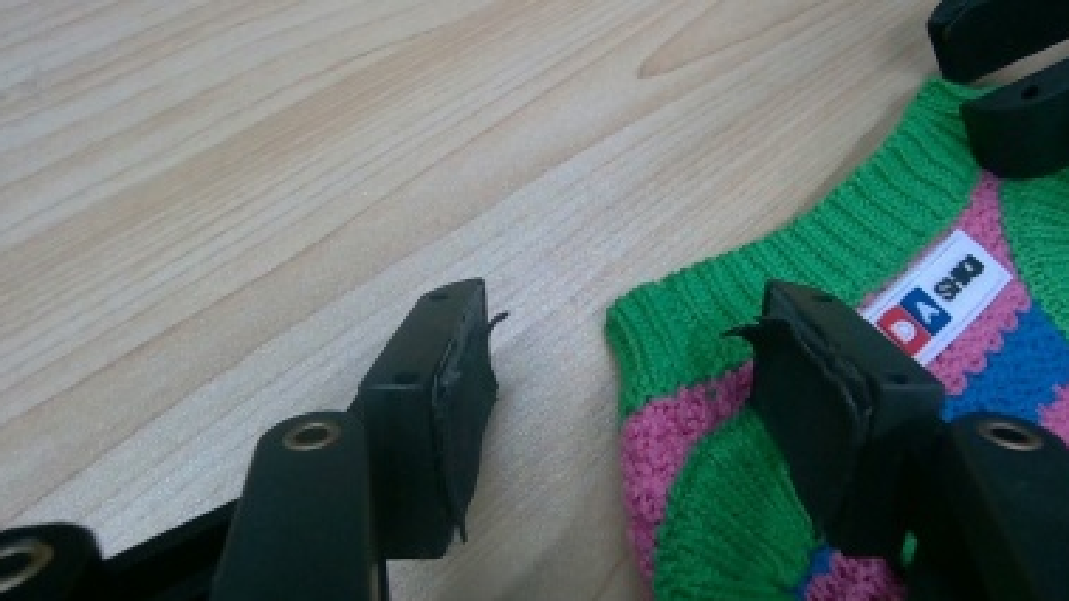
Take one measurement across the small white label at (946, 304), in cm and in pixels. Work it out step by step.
Physical size ≈ 1.4 cm
Opposite edges: (911, 269), (967, 325)
Size in the image = √((967 - 911)² + (325 - 269)²) = 79 px
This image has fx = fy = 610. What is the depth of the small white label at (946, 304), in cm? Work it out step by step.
Depth = focal length × physical size / size in the image = 610 × 1.4 / 79 = 10.8 cm
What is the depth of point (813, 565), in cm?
9.3
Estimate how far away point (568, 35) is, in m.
0.151
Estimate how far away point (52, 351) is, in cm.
10.5
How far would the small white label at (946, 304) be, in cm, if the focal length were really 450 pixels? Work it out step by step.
Depth = focal length × physical size / size in the image = 450 × 1.4 / 79 = 8.0 cm
